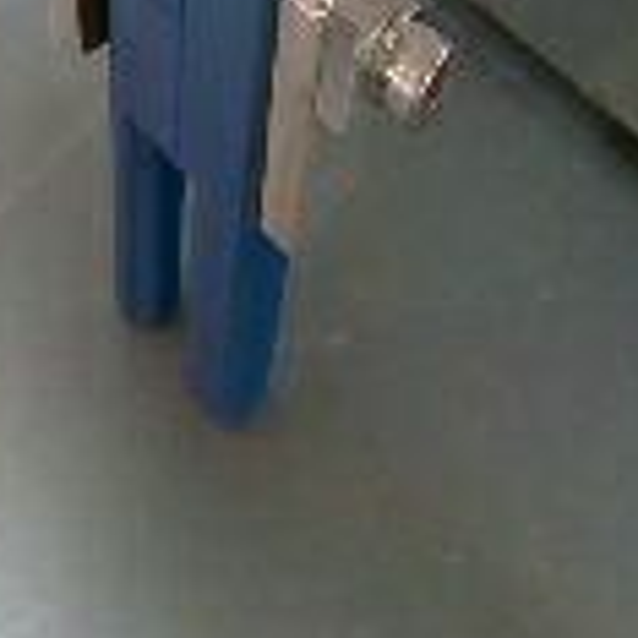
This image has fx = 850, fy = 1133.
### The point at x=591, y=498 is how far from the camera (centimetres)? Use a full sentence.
The point at x=591, y=498 appears at a camera distance of 19.4 centimeters.

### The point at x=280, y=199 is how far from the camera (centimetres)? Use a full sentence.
The point at x=280, y=199 appears at a camera distance of 12.7 centimeters.

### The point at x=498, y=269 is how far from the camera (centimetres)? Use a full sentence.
The point at x=498, y=269 appears at a camera distance of 21.7 centimeters.

